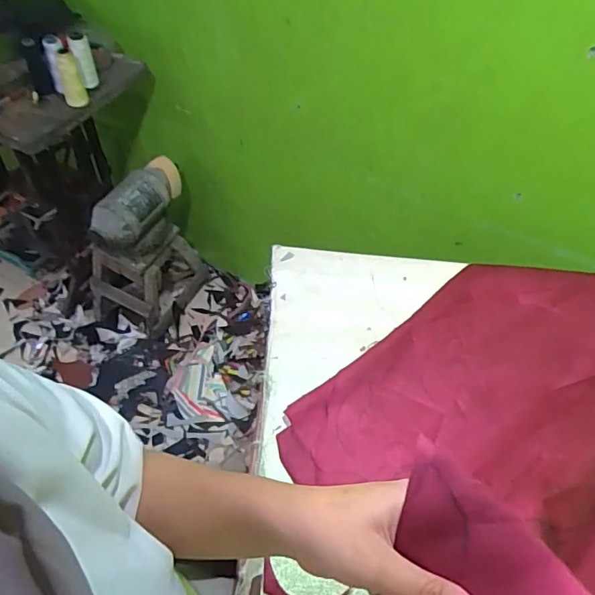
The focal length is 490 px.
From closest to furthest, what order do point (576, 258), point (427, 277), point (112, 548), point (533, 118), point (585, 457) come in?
point (112, 548), point (585, 457), point (427, 277), point (533, 118), point (576, 258)

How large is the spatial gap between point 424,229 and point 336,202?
0.766 feet

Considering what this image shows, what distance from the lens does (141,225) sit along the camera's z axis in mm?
1220

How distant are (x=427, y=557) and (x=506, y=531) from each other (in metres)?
0.043

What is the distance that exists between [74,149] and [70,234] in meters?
0.239

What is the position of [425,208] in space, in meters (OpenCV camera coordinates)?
(0.301, -0.210, 1.158)

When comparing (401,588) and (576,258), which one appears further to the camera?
(576,258)

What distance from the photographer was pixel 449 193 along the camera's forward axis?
1.107 meters

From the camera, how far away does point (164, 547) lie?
33.2cm

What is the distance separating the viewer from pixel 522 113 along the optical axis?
917mm

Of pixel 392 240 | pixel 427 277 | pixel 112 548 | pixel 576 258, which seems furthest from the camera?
pixel 392 240

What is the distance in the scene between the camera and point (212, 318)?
5.263 ft

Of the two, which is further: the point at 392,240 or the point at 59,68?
the point at 392,240

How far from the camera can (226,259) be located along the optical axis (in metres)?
1.633

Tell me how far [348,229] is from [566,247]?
509mm

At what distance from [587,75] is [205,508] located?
0.882 metres

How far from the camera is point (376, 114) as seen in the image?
3.543 ft

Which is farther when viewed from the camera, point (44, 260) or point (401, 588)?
point (44, 260)

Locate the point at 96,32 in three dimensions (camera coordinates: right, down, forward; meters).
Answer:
(-0.485, -0.641, 1.194)

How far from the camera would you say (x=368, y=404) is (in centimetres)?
67.7

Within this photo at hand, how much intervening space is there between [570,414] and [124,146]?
1359mm

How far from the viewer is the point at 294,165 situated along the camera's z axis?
4.223ft

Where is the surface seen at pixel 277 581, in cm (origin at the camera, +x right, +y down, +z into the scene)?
(-2.2, 31.6, 54.8)
